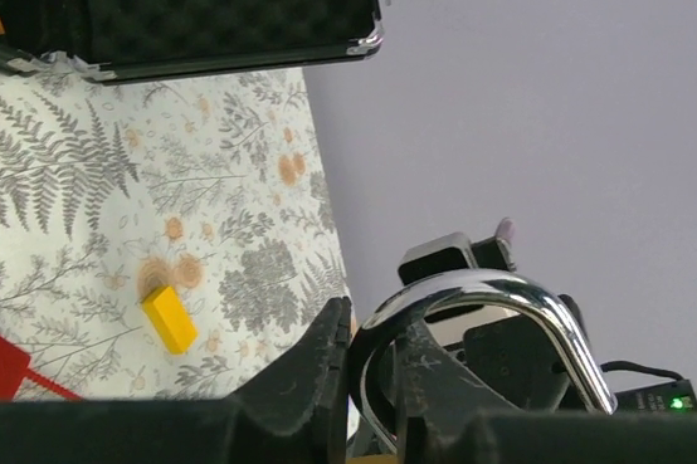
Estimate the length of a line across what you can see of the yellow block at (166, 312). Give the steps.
Actual size: about 5.6 cm
Edges: (153, 289), (188, 350)
Size in the image = sqrt((188 - 153)^2 + (350 - 289)^2) = 70 px
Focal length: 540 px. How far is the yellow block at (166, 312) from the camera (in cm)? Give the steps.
Depth = focal length * actual size / size in the image = 540 * 5.6 / 70 = 43.2 cm
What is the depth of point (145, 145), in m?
0.448
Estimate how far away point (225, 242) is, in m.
0.525
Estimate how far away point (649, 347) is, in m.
0.689
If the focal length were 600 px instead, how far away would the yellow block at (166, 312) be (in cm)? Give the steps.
Depth = focal length * actual size / size in the image = 600 * 5.6 / 70 = 48.0 cm
